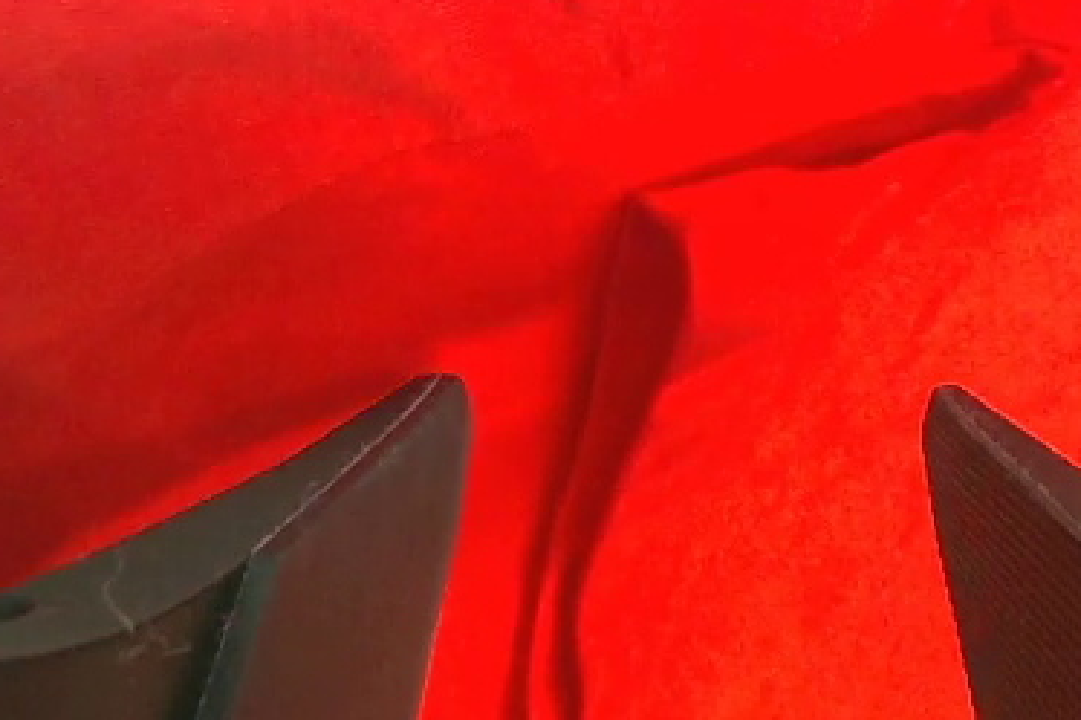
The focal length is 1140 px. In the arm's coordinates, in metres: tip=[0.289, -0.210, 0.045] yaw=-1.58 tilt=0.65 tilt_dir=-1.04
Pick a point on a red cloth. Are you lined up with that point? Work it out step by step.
Red cloth: at (750, 229)
Spot straight below the gripper: (582, 300)
Gap right in the image: about 0.028 m
Gap up in the image: about 0.005 m
Image right, in the arm's axes = (cos(yaw), sin(yaw)) = (cos(-1.58), sin(-1.58)) = (-0.009, -1.000)
Image up, in the arm's axes = (-sin(yaw), cos(yaw)) = (1.000, -0.009)
Move = gap right * image right + gap up * image up = 0.028 * (-0.009, -1.000) + 0.005 * (1.000, -0.009) = (0.005, -0.028) m
New position = tip + move = (0.289, -0.210) + (0.005, -0.028) = (0.294, -0.238) m
Distance to move = sqrt(0.005^2 + (-0.028)^2) = 0.028 m
Lined up (within 0.02 m)? 0.028 >= 0.02, so no
